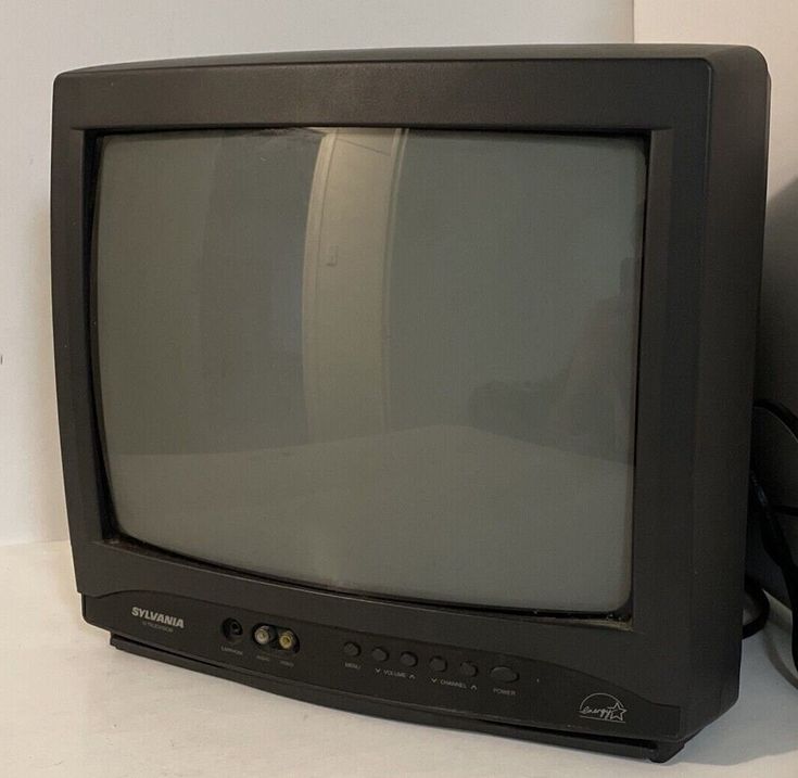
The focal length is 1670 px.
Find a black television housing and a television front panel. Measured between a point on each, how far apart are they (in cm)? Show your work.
Black television housing: at (671, 393), depth ~ 76.9 cm
Television front panel: at (417, 378), depth ~ 81.7 cm
Gap across the image ~ 11.7 cm
Depth gap = 81.7 - 76.9 = 4.8 cm
Distance = sqrt(gap across the image**2 + depth gap**2) = sqrt(11.7**2 + 4.8**2) = 12.6 cm
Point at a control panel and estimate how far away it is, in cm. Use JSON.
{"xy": [380, 666], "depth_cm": 85.6}
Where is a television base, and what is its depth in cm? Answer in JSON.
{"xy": [402, 711], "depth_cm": 85.9}
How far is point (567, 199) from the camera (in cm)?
78.0
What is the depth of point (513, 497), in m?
0.818
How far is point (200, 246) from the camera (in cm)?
85.4
